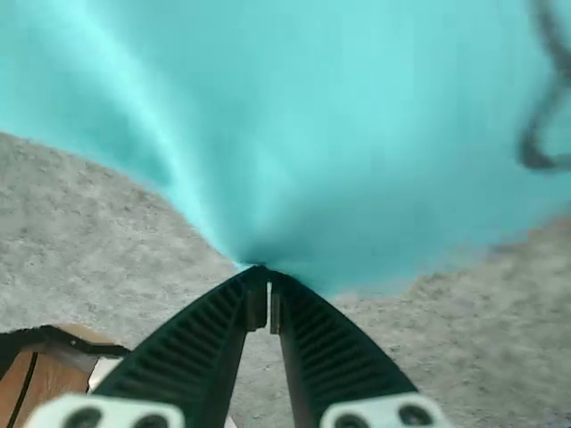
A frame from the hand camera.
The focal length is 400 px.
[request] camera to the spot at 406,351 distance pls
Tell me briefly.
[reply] Close to 18.6 centimetres.
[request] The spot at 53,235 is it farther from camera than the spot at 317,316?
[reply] Yes.
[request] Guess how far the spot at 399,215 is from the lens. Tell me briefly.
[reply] 12.6 centimetres, roughly.
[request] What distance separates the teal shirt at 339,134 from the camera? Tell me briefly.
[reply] Around 11.1 centimetres.
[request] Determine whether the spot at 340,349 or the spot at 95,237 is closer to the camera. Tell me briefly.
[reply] The spot at 340,349 is the nearer one.
